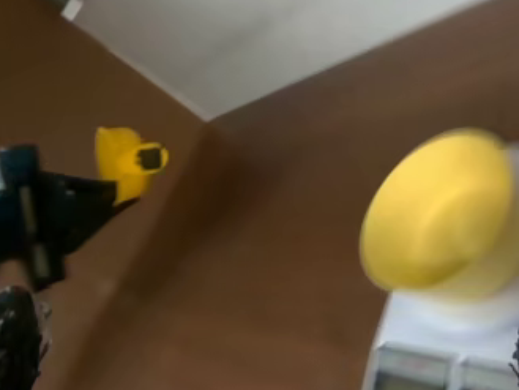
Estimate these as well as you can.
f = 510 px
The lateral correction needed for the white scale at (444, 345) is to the right.
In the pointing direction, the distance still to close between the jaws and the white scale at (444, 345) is 18 centimetres.
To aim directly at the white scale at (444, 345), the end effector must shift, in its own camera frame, down.
